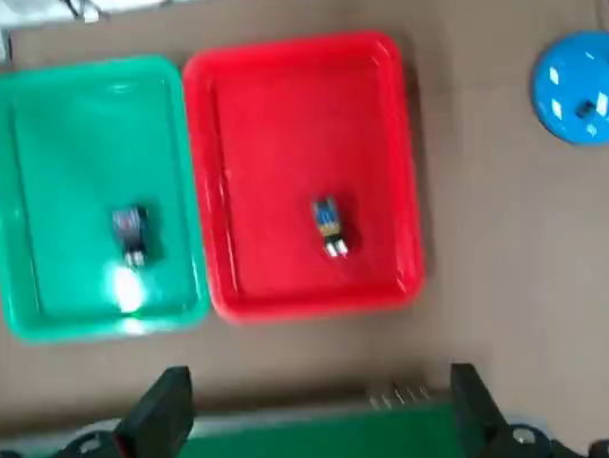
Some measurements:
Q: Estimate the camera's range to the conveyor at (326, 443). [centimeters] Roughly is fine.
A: The conveyor at (326, 443) sits about 51cm away.
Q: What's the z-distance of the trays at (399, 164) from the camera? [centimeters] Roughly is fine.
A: The camera is 53cm from the trays at (399, 164).
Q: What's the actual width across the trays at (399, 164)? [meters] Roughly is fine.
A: Something like 0.26m.
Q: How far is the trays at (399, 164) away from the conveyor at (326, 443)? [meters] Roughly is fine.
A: I get 0.34m.
